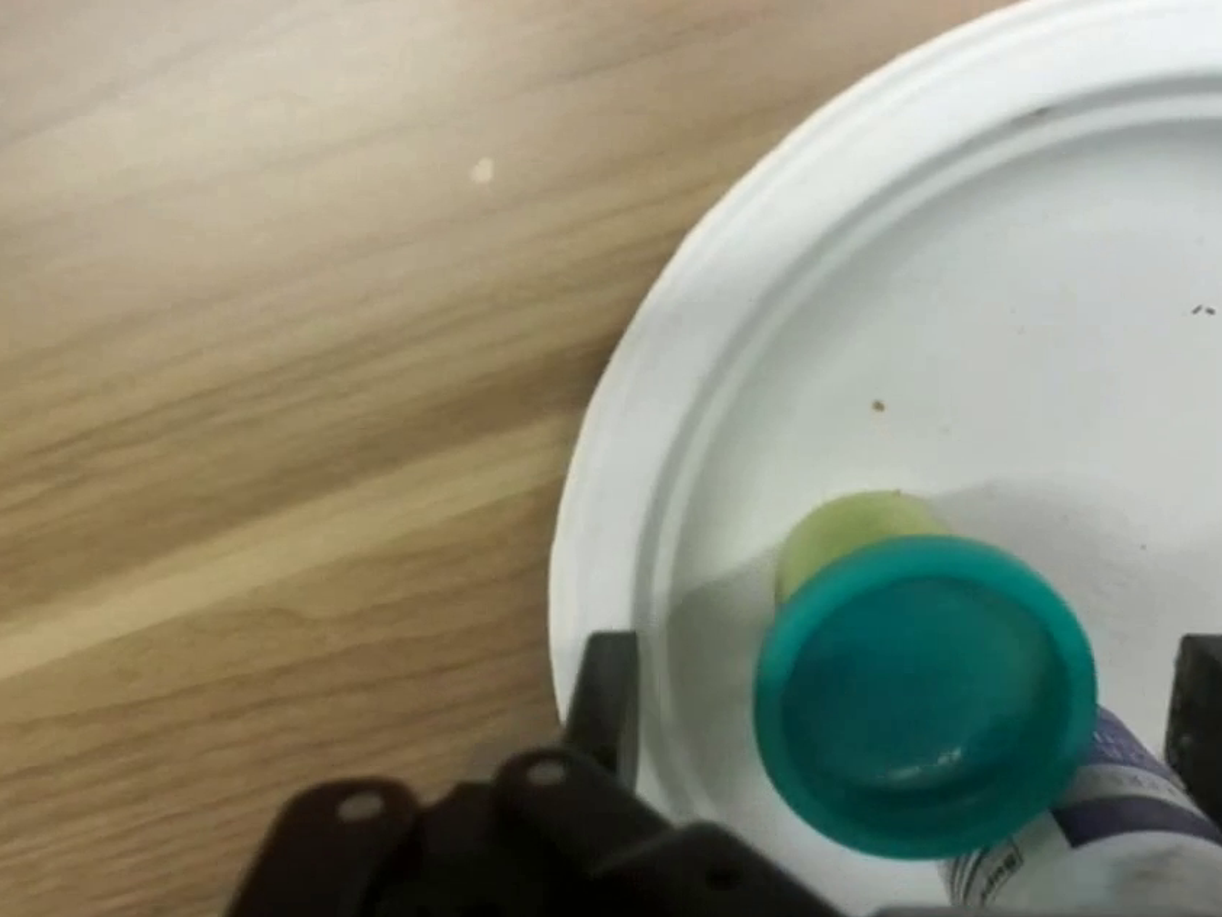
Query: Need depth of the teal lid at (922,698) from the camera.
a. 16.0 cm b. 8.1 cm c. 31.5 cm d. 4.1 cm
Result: a.
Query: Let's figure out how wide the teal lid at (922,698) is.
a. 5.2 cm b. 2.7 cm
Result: a.
